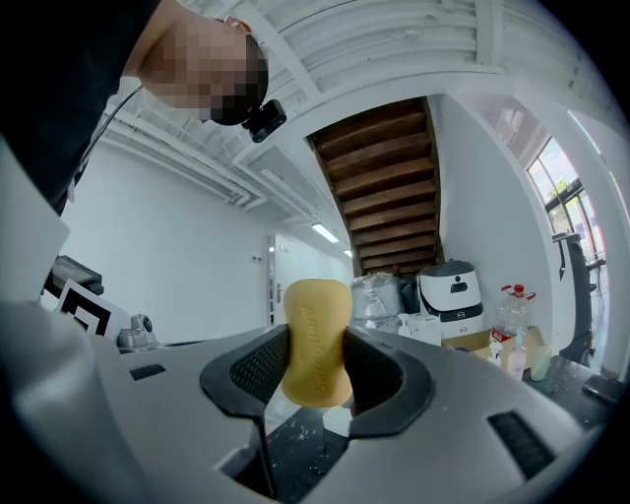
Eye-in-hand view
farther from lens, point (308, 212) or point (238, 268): point (308, 212)
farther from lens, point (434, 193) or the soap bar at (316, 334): point (434, 193)
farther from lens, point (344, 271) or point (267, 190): point (344, 271)
